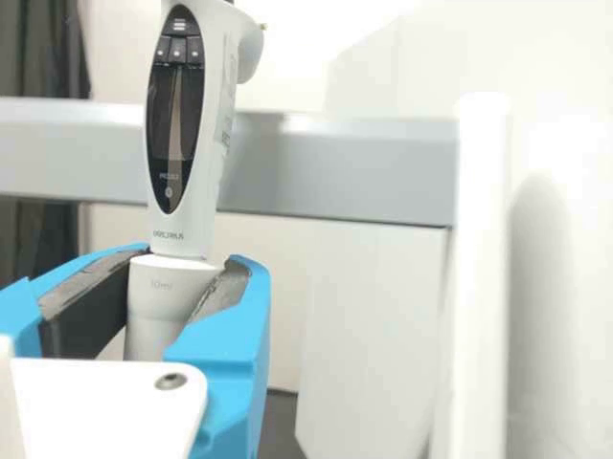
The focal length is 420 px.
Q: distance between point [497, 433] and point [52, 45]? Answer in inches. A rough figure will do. 45 inches
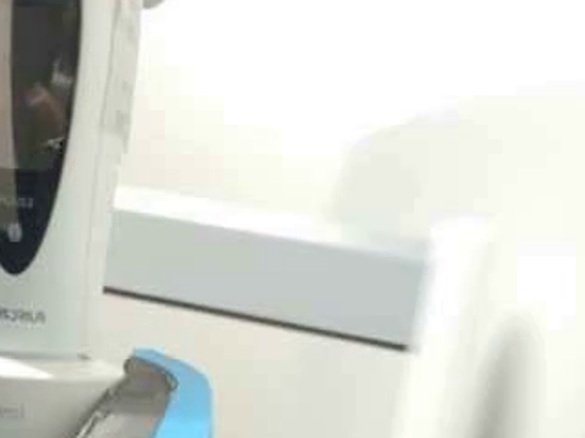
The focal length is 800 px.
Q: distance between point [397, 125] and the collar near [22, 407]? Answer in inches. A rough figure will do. 18 inches
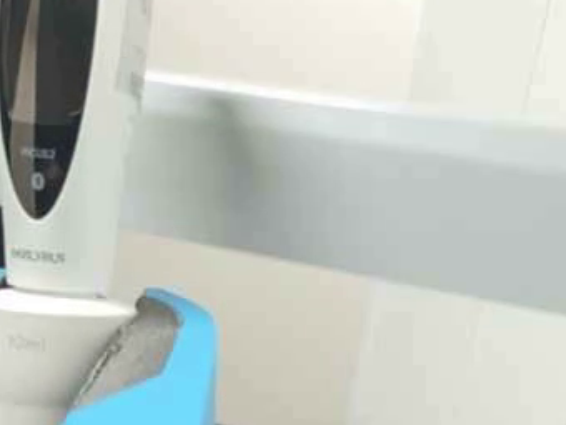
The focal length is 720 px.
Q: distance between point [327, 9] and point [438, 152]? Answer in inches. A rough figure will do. 33 inches
